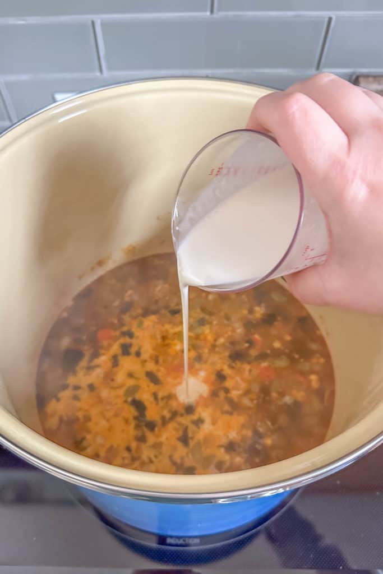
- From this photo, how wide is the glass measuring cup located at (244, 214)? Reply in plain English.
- A grasp on the glass measuring cup located at (244, 214) requires a jaw opening of about 8.5 cm.
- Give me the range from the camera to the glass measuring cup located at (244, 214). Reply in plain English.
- From the viewpoint of this photo, the glass measuring cup located at (244, 214) is 42.9 cm away.
